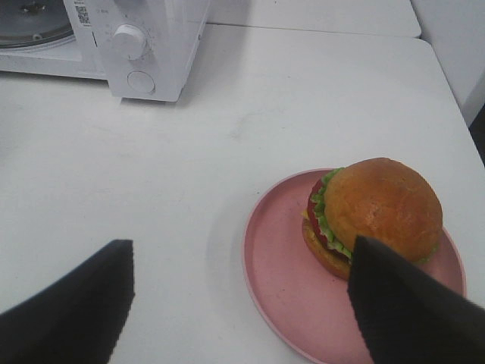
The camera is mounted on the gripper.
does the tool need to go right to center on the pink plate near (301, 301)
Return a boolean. true
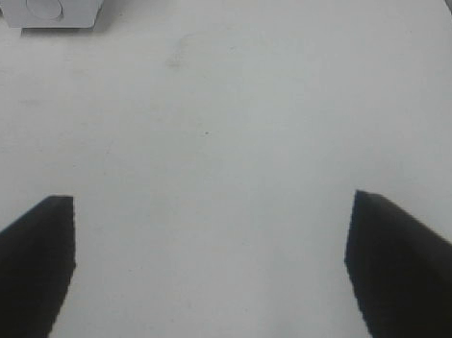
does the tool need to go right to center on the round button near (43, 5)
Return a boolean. false
